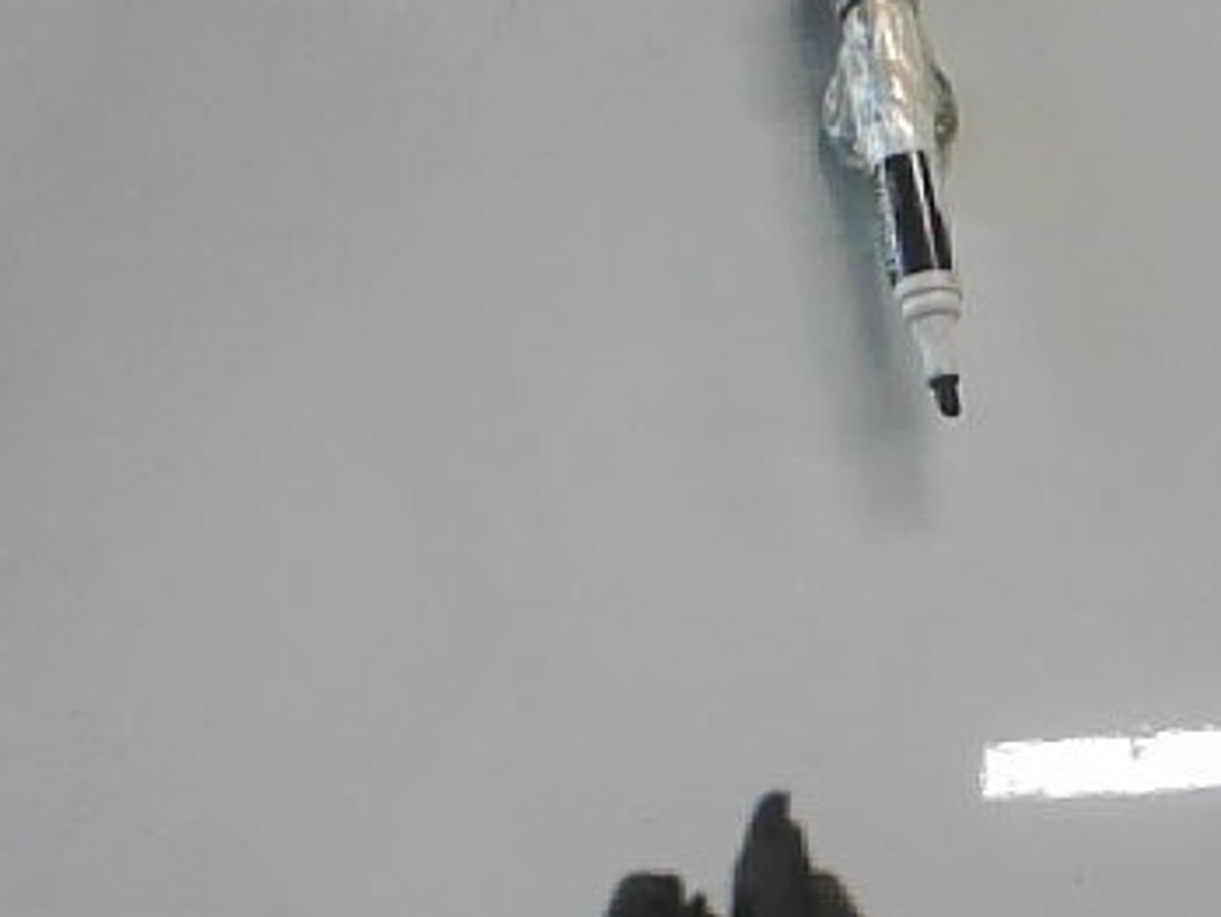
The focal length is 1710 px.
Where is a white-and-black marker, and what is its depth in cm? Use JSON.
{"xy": [893, 120], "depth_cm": 37.2}
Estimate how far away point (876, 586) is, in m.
0.379
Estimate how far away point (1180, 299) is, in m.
0.386
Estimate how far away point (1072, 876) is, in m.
0.363
